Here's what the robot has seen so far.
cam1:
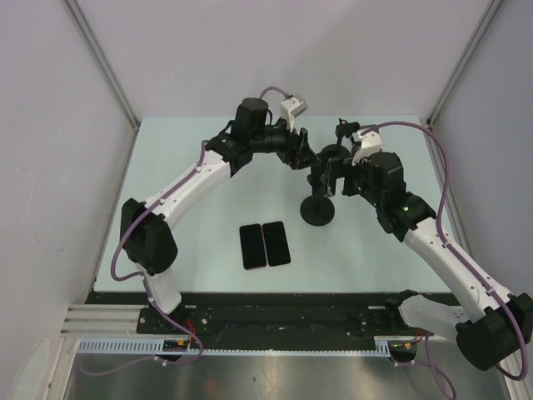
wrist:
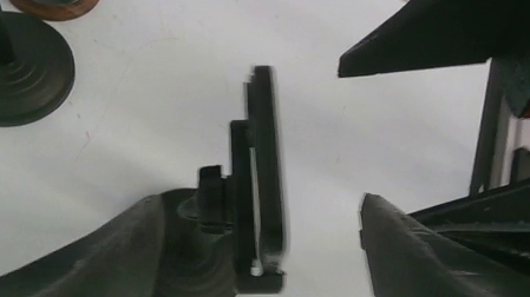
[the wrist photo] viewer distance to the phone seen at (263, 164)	0.163 m.
